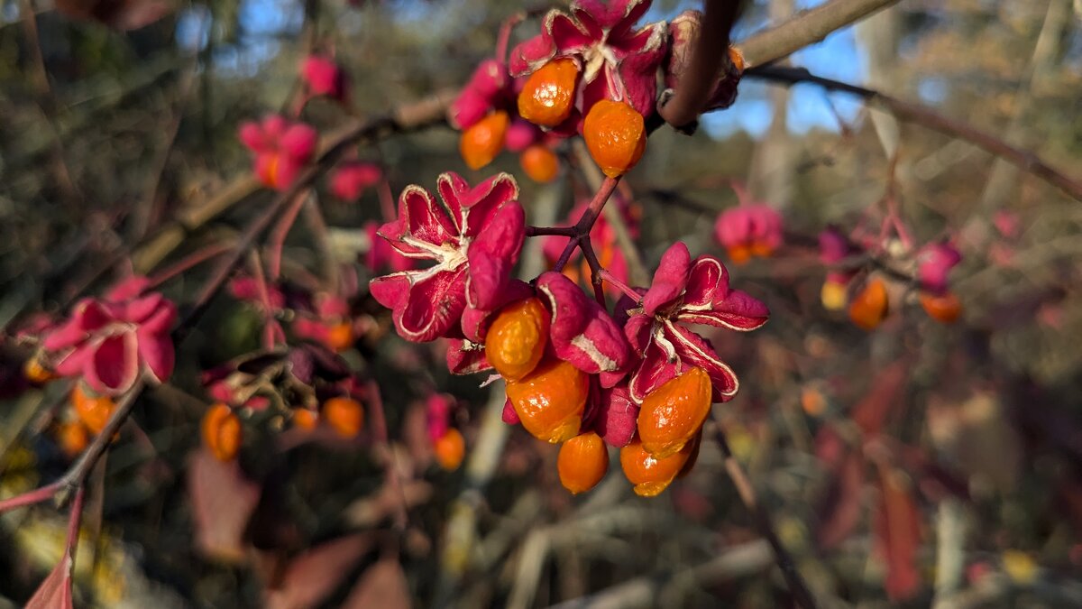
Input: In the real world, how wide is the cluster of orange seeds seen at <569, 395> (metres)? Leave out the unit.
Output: 0.018
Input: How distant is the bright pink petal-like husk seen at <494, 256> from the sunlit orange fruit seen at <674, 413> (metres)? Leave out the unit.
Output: 0.017
